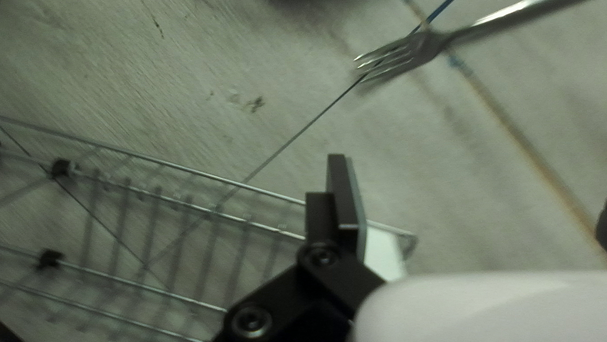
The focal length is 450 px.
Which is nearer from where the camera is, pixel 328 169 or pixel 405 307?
pixel 405 307

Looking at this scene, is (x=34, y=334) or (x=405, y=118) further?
(x=34, y=334)

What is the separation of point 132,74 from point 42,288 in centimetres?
22.3

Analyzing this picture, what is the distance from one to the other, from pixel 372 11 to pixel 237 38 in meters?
0.102

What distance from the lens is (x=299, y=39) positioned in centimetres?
33.8

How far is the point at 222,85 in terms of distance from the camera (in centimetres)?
35.1

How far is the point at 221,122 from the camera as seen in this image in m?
0.360

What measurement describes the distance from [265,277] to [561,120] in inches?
10.58

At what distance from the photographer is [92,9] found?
34.1 cm

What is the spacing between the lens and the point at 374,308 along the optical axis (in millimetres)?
77

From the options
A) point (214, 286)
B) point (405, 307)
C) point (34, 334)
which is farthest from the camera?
point (34, 334)

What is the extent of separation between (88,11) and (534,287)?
0.362m

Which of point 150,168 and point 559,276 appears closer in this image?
point 559,276

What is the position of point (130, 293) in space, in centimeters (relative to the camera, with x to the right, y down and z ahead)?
(-15.9, 11.2, 40.8)

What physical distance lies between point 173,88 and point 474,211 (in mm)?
263

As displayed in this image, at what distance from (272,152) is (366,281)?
27.3cm

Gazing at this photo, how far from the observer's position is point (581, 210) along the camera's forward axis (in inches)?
14.27

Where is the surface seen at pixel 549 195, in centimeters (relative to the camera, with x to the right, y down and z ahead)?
(19.6, 2.0, 36.0)

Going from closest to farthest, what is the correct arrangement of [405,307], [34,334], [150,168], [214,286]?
[405,307], [150,168], [214,286], [34,334]

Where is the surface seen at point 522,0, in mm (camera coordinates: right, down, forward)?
(155, -121, 320)

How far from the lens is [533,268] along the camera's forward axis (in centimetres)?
37.9

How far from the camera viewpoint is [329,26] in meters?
0.333

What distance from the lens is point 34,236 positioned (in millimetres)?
399
